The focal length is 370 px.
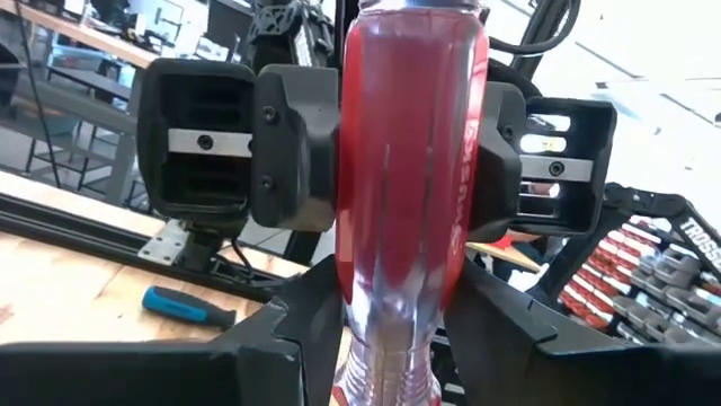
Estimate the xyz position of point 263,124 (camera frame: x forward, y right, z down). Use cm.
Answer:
(12.8, -3.5, -2.9)

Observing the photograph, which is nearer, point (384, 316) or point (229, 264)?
point (384, 316)

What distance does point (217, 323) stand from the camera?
19.38 inches

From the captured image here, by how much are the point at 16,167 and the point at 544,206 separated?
2953 millimetres

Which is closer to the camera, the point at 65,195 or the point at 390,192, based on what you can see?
the point at 390,192

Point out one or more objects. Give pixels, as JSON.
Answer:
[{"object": "arm link", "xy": [688, 236]}, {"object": "clear red handle", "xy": [408, 193]}]

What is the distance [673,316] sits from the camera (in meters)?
2.816

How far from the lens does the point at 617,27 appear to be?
3433mm

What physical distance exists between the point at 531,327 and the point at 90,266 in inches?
24.45

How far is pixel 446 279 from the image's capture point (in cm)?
8.8

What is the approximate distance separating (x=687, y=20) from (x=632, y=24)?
387 mm

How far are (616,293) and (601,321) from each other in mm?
287

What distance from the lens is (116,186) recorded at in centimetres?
190.5

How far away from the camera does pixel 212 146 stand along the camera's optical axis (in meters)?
0.144

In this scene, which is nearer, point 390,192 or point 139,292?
point 390,192

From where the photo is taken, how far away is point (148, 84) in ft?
0.448

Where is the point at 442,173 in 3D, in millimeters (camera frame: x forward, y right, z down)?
(79, 17, -7)

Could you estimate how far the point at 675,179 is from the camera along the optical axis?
3.628 m
